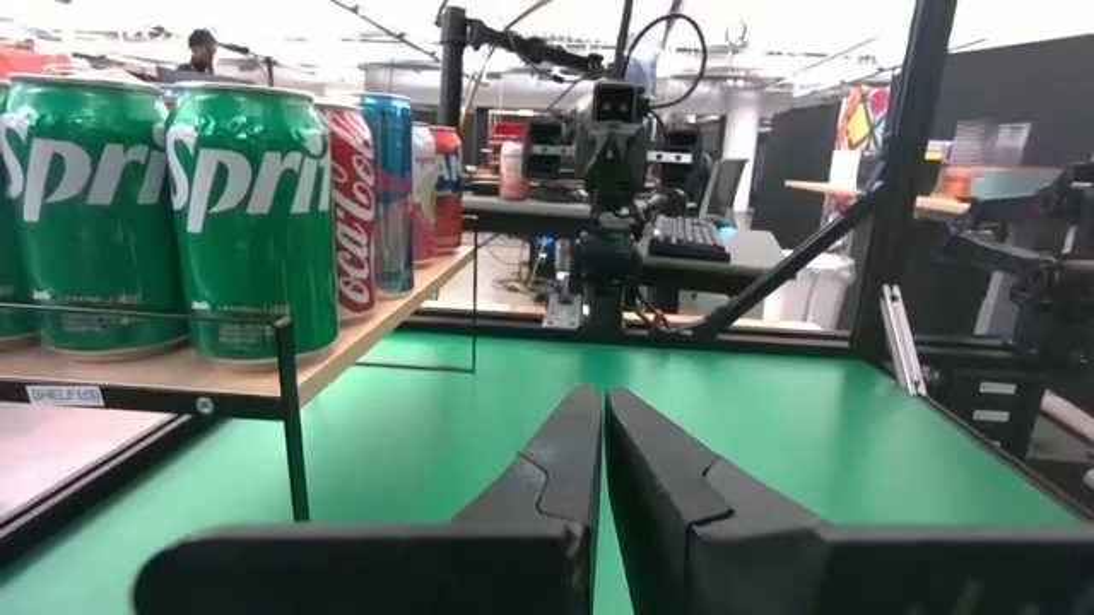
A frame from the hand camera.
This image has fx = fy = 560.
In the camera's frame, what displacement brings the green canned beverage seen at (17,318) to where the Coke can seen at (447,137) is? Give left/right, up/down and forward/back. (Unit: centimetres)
right: 14.3 cm, then up: 18.3 cm, then forward: 31.3 cm
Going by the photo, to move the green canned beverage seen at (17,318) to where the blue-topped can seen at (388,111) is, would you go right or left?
right
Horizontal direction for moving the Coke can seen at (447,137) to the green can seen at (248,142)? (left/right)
left
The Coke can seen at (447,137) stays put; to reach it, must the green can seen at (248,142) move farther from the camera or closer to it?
farther
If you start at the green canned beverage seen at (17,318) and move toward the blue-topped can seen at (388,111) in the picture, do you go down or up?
up
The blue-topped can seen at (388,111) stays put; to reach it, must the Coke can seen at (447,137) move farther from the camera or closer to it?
closer
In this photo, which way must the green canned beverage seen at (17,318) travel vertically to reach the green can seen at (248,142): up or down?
up
